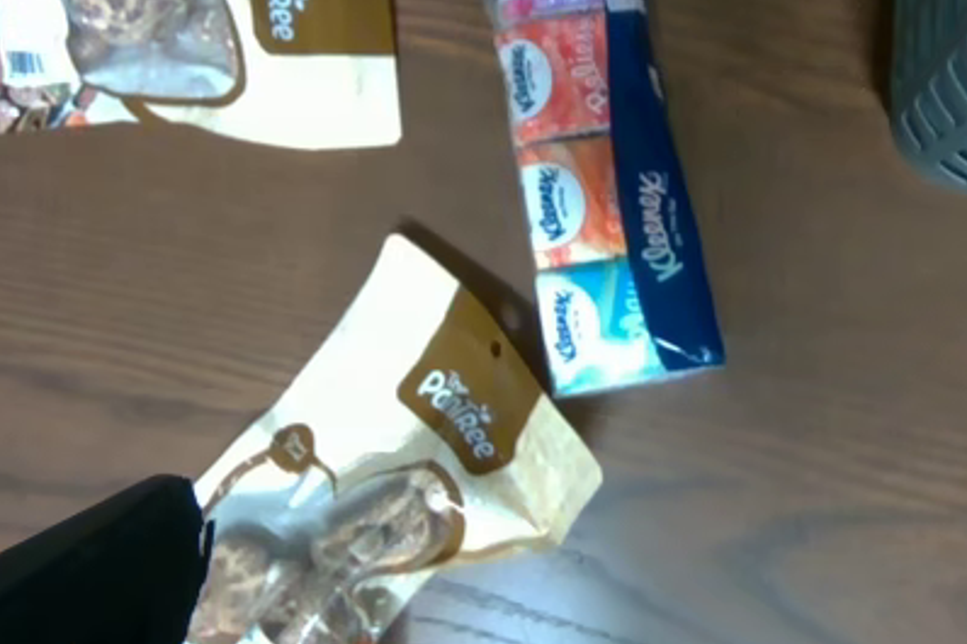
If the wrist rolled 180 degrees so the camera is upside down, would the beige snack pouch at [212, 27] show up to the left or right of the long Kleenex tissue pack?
Right.
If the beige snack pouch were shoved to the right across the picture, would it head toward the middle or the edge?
The middle.
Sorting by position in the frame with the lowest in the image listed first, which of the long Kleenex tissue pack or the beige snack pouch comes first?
The long Kleenex tissue pack.
